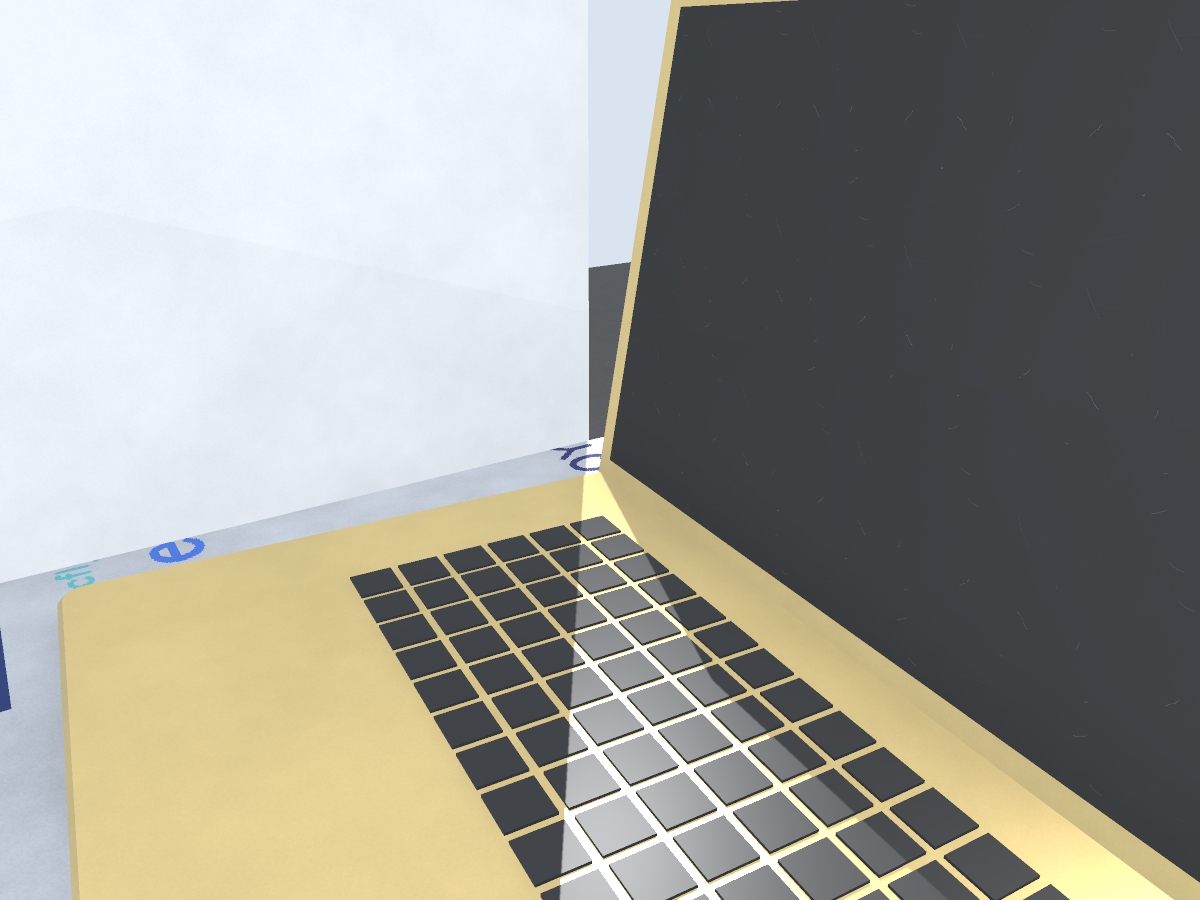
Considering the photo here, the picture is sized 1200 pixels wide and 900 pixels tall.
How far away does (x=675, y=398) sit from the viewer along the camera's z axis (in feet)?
1.34

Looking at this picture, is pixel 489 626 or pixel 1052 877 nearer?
pixel 1052 877

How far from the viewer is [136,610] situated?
13.84 inches

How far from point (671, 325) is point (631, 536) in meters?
0.09

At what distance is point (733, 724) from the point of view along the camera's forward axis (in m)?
0.29

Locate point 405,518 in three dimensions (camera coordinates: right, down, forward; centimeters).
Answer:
(-8.5, 3.0, 42.0)

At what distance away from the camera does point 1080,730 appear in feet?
0.83

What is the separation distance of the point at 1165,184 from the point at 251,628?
0.31 meters

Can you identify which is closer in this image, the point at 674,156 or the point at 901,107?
the point at 901,107

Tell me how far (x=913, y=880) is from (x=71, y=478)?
15.01 inches

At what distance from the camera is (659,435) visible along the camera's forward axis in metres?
0.42

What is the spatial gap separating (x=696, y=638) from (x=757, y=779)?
2.82 inches

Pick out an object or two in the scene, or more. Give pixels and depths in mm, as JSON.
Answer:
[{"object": "laptop", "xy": [766, 534], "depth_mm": 360}]

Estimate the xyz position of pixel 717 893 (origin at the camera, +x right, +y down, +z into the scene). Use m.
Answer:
(0.029, 0.108, 0.234)

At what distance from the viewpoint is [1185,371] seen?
0.23m

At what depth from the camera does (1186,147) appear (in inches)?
8.84

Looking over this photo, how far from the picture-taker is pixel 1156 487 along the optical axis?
23.3cm

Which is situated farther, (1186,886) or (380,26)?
(380,26)
